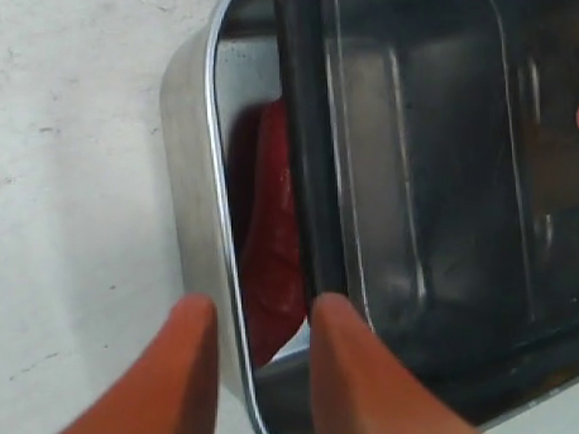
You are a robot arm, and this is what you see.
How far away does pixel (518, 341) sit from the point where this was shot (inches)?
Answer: Approximately 9.7 inches.
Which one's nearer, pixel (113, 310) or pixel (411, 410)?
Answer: Pixel (411, 410).
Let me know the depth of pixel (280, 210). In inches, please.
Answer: Approximately 8.1 inches.
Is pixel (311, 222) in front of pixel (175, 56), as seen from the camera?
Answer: Yes.
